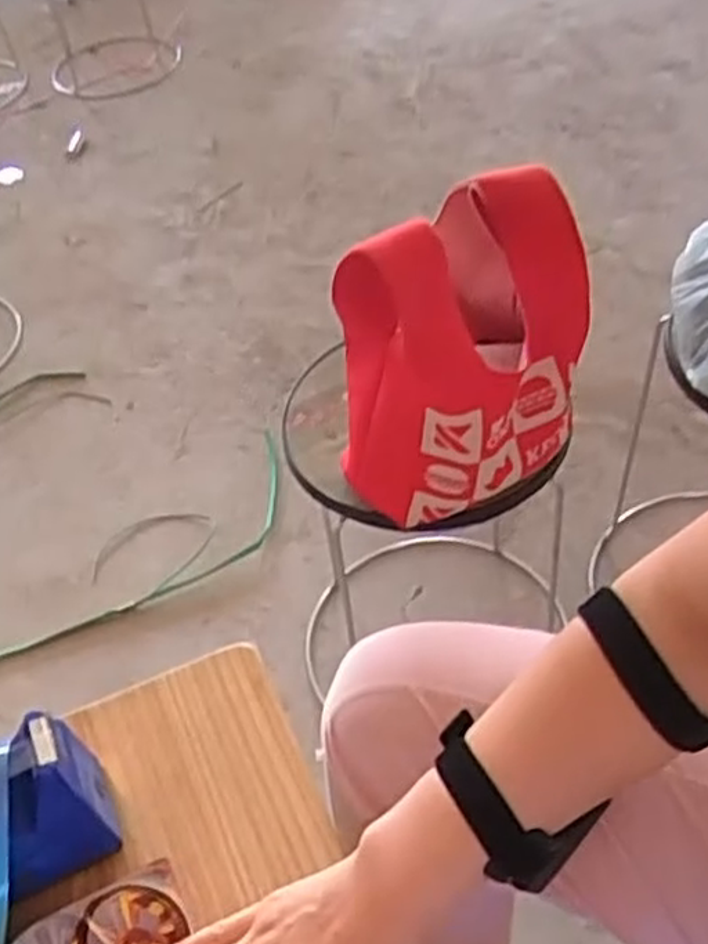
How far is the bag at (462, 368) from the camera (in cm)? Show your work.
Edges: (466, 180), (464, 511)
Real size ≈ 27.1 cm
Apparent size = √((466 − 464)² + (511 − 180)²) = 331 px
Focal length ≈ 930 px
Distance from the camera = focal length × real size ÷ apparent size = 930 × 27.1 ÷ 331 = 76.1 cm
